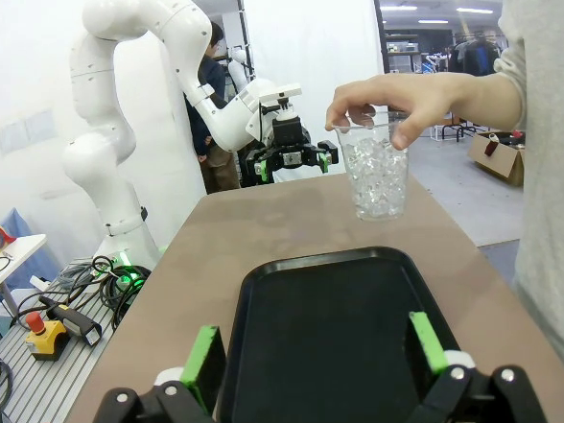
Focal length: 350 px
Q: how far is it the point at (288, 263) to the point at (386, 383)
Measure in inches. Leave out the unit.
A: 10.8
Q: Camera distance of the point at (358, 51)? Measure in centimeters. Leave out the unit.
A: 216.5
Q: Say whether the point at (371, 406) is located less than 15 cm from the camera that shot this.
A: No
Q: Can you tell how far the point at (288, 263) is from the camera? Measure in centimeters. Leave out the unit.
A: 55.1
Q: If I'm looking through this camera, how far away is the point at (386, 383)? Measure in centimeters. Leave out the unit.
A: 30.9
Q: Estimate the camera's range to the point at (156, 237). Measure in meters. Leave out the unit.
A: 2.071
